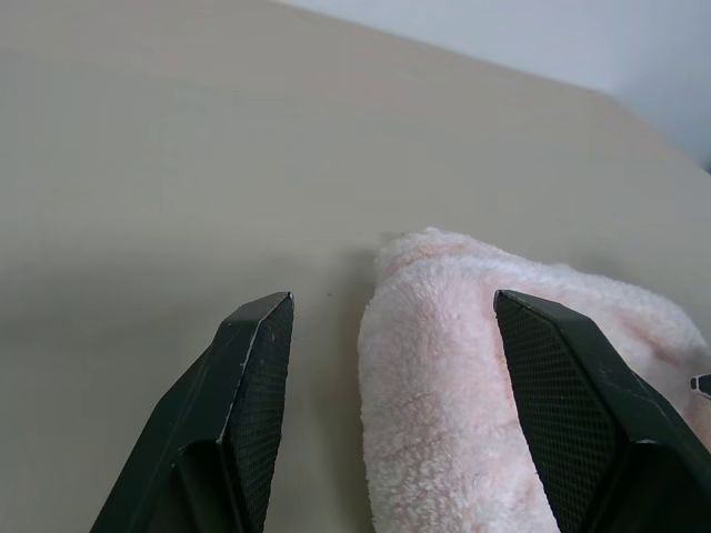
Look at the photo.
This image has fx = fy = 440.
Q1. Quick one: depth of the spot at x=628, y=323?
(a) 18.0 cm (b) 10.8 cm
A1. (a)

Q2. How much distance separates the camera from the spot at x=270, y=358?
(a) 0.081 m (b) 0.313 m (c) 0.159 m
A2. (a)

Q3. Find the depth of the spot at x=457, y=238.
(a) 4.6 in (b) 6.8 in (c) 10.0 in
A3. (b)

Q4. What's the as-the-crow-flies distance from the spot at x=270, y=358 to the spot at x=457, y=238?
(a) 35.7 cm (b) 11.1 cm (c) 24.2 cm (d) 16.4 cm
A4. (b)

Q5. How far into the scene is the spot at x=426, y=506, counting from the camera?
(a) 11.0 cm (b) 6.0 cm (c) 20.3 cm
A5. (a)

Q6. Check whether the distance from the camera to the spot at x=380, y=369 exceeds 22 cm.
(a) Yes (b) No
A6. (b)

